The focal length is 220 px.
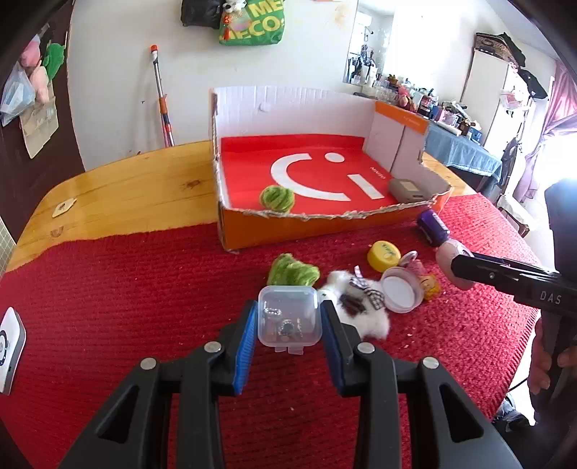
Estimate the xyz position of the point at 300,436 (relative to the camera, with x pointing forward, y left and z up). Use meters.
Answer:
(0.095, -0.007, -0.108)

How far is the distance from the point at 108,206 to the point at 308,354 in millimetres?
294

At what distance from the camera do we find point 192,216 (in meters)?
0.214

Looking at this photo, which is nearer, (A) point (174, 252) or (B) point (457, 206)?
(A) point (174, 252)

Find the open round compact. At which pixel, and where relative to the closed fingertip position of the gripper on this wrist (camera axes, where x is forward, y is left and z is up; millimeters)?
[400, 294], offset (33, -93, -2)

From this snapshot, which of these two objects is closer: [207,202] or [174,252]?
[174,252]

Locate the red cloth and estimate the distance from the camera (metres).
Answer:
(144, 288), 0.147 metres

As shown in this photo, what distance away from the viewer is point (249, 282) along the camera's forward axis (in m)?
0.164

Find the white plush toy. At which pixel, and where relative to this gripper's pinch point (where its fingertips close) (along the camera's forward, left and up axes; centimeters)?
[360,307], offset (1.4, -5.0, -0.5)

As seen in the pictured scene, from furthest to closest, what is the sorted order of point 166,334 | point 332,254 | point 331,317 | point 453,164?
point 453,164 → point 332,254 → point 166,334 → point 331,317

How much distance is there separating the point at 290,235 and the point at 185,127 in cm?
124.6

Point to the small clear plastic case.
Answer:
[289,318]

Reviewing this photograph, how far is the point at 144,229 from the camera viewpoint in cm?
19.5

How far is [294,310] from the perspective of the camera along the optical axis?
0.381 ft

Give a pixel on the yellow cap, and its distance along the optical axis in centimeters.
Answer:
(384,255), 18.3 centimeters

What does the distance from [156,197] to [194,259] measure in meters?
0.130

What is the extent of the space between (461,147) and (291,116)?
1176mm

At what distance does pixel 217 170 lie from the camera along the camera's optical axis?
0.183 meters

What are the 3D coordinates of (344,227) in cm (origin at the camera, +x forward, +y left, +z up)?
(19.4, -5.0, 2.1)

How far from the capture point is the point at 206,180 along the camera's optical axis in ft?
0.872

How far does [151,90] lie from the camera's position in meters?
0.793

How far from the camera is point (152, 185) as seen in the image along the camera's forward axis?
0.823 feet

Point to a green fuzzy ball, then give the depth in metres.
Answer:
(293, 271), 0.147 metres
